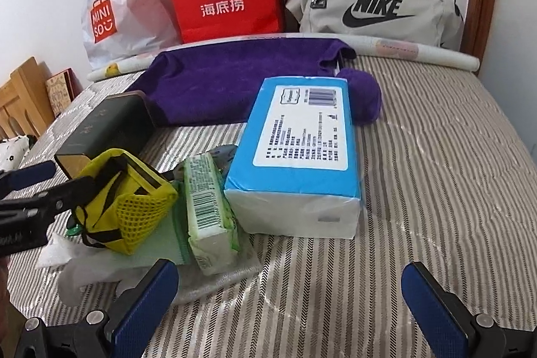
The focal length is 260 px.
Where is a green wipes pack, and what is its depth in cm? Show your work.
Pixel: (208, 216)
Edge pixels: (187, 219), (231, 208)
Span in pixels = √((231 - 187)² + (219 - 208)²) = 45 px
Actual span ≈ 2.9 cm
Distance from the camera = focal length × actual span / span in pixels = 260 × 2.9 / 45 = 16.8 cm
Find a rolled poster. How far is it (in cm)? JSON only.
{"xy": [413, 52], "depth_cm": 40.3}
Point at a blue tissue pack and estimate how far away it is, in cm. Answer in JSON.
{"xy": [298, 152], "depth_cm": 18.1}
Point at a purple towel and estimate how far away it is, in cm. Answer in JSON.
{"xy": [234, 84], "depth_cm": 36.8}
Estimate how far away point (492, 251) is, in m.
0.18
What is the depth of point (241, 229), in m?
0.21
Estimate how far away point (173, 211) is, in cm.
17.7
